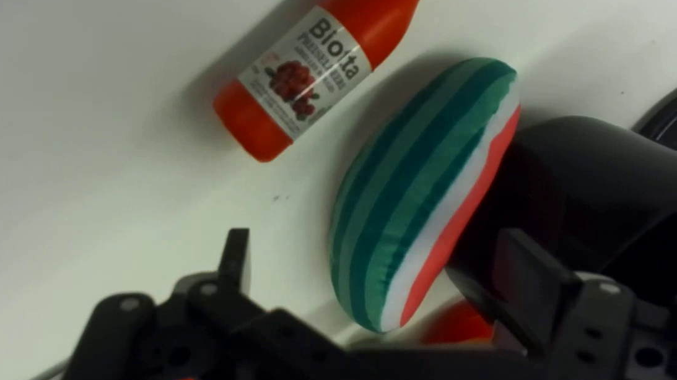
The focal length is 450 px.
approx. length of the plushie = 12 cm
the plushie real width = 5 cm
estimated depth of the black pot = 18 cm
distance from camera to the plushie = 17 cm
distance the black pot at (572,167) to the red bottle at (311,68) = 11 cm
